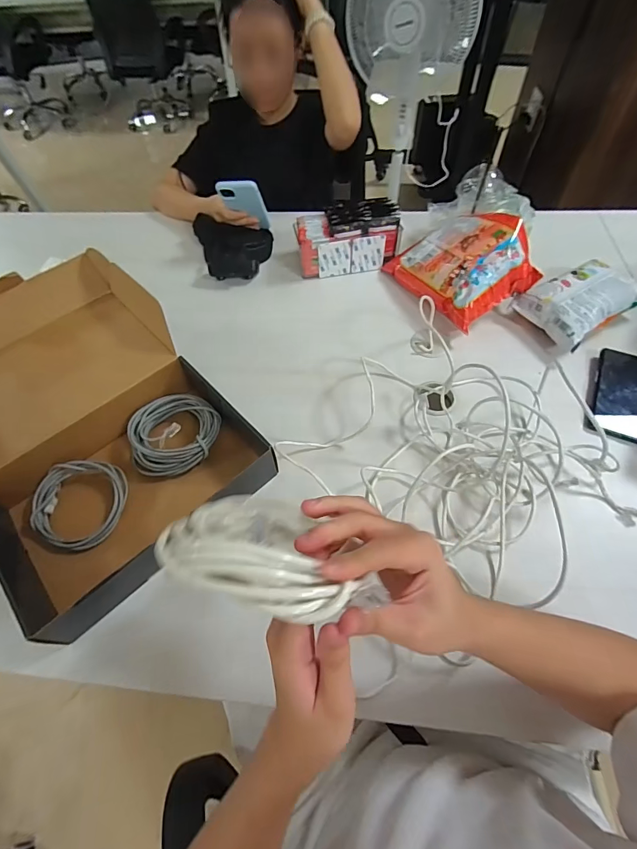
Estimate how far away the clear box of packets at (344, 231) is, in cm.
80.3
